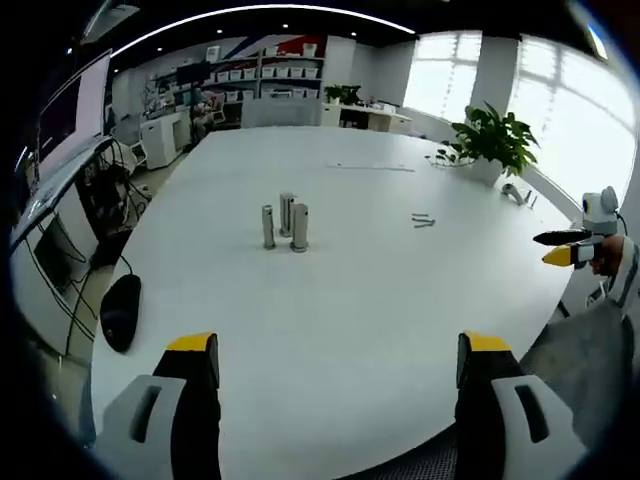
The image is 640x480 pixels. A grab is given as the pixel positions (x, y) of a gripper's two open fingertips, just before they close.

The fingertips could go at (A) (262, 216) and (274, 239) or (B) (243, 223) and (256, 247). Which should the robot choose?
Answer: A

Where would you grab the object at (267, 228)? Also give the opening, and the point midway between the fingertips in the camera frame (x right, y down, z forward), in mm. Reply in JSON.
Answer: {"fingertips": [[261, 218], [276, 236]], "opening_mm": 46, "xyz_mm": [-85, -22, 266]}

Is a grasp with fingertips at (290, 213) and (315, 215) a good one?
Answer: No

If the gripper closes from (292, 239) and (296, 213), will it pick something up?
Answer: Yes

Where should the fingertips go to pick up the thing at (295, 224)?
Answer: [[281, 221], [319, 230]]

